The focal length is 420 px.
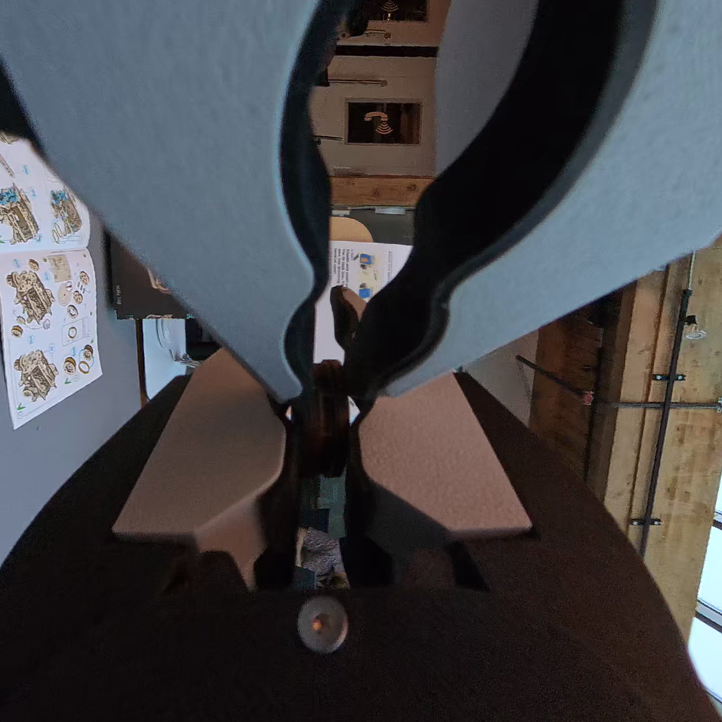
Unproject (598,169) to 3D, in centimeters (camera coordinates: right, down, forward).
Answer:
(1.9, -1.6, 3.5)

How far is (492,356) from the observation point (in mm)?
4543

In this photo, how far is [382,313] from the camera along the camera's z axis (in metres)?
0.068

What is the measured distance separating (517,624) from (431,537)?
0.016 m

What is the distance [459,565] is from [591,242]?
0.156 feet

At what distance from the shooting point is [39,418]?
0.384m

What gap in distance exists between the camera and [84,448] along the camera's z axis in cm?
46.0

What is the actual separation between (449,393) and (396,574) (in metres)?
0.036

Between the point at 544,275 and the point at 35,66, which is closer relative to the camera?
the point at 35,66

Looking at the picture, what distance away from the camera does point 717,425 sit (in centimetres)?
344.0

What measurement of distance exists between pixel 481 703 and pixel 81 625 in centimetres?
4.8

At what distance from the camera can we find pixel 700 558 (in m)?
3.728

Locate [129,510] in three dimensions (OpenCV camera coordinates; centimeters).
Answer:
(-3.7, 2.3, 6.6)

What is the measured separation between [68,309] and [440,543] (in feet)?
1.561

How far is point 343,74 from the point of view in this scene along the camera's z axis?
4276 mm

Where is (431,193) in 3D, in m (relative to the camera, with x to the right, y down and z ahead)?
(0.009, -0.021, 0.052)

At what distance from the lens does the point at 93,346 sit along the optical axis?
0.469 m

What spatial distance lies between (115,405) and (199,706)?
56.7 centimetres

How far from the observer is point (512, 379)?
4.625 metres
